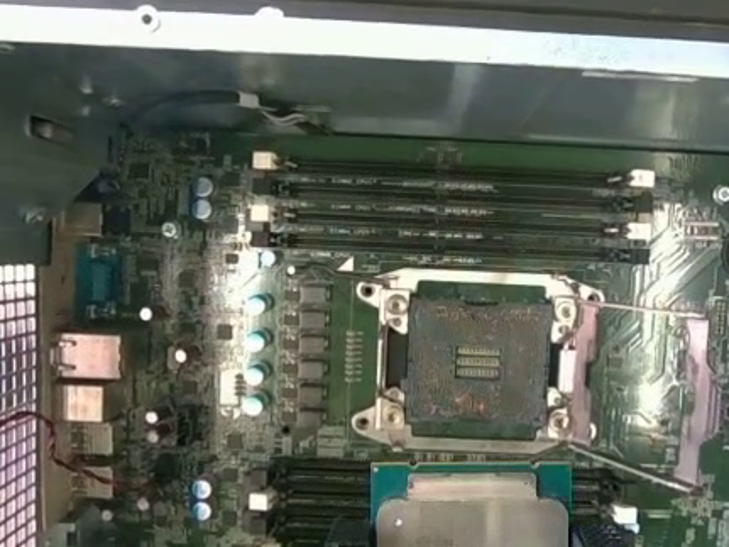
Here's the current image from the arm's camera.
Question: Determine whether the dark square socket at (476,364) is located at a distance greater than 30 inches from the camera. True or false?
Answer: false

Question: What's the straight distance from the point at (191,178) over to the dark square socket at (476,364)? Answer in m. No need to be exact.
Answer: around 0.14 meters

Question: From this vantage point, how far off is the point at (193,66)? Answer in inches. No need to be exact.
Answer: around 8 inches

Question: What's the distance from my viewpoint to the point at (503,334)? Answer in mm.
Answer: around 275 millimeters

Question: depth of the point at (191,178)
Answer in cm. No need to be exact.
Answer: around 29 centimeters

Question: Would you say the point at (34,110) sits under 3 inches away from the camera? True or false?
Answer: false

